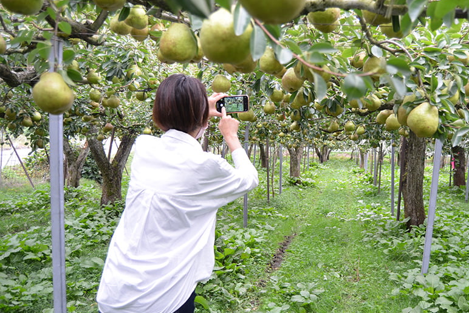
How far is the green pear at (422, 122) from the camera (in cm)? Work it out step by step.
Edges: (423, 102), (423, 137)
Physical size ≈ 13.9 cm
Size in pixels = 137 − 102 = 35 px
Focal length ≈ 360 px
Distance = focal length × physical size ÷ size in pixels = 360 × 13.9 ÷ 35 = 143.0 cm
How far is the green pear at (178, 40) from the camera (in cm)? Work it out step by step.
Edges: (178, 22), (178, 62)
Physical size ≈ 11.5 cm
Size in pixels = 62 − 22 = 40 px
Distance = focal length × physical size ÷ size in pixels = 360 × 11.5 ÷ 40 = 103.5 cm
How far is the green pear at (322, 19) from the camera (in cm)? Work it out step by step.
Edges: (307, 16), (340, 16)
Physical size ≈ 11.0 cm
Size in pixels = 340 − 307 = 33 px
Distance = focal length × physical size ÷ size in pixels = 360 × 11.0 ÷ 33 = 120.0 cm
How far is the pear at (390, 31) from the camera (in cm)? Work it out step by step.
Edges: (381, 24), (400, 38)
Physical size ≈ 7.8 cm
Size in pixels = √((400 − 381)² + (38 − 24)²) = 24 px
Distance = focal length × physical size ÷ size in pixels = 360 × 7.8 ÷ 24 = 117.0 cm
